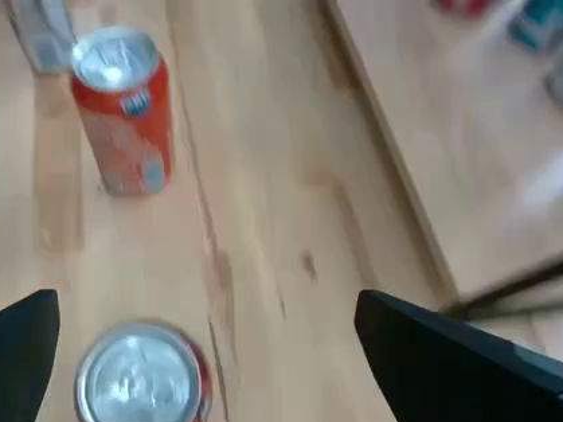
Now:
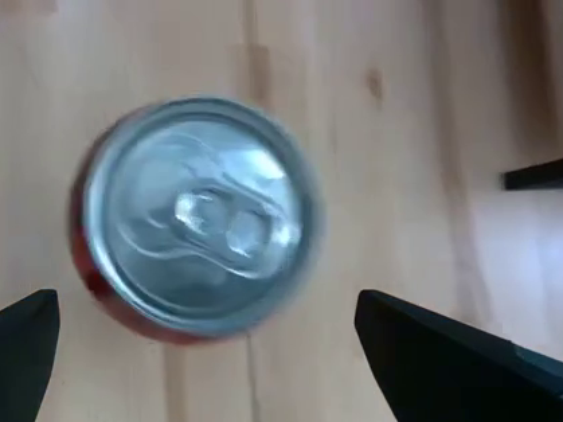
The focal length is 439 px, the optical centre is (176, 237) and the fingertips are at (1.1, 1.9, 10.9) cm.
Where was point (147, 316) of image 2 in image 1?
out of view
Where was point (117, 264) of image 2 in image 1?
[96, 417]
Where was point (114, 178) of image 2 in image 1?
[94, 372]
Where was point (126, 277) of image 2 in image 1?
out of view
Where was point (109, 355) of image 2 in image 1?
out of view
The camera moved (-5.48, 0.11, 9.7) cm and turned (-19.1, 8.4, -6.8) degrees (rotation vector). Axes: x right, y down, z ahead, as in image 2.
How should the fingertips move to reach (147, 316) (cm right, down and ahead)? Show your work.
Match in image 1: out of view, so can't triangulate
Estimated depth ≈ 9.6 cm
Right of the camera = (x - centre x) · depth / focal length = (147 - 176) · 9.6 / 439 = -0.6 cm
Down from the camera = (y - centre y) · depth / focal length = (316 - 237) · 9.6 / 439 = 1.7 cm
From the fingertips = (right, down, depth) - fingertips = (-0.6, 1.7, 9.6) - (1.1, 1.9, 10.9) = (-1.7, -0.2, -1.3) cm
Between the fingers? yes
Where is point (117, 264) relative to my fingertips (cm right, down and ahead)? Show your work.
Match in image 1: (96, 417)
Lens distortion: small
Without the rotation = (96, 417) rotated by (19.1, -8.4, 6.8) degrees = (23, 251)
Shift in x = 23 - 117 = -94 px
Pixels from centre = 23 - 176 = -153 px
Depth = (focal length · move right - pixels from centre · move ahead) / shift = (439 · (-5.48) - (-153) · 9.7) / (-94) = (-2405.72 - (-1484.1)) / (-94) = -921.62 / (-94) = 9.8 cm
Right of the camera = (x - centre x) · depth / focal length = (117 - 176) · 9.8 / 439 = -1.3 cm
Down from the camera = (y - centre y) · depth / focal length = (264 - 237) · 9.8 / 439 = 0.6 cm
From the fingertips = (right, down, depth) - fingertips = (-1.3, 0.6, 9.8) - (1.1, 1.9, 10.9) = (-2.4, -1.3, -1.1) cm
Between the fingers? maybe
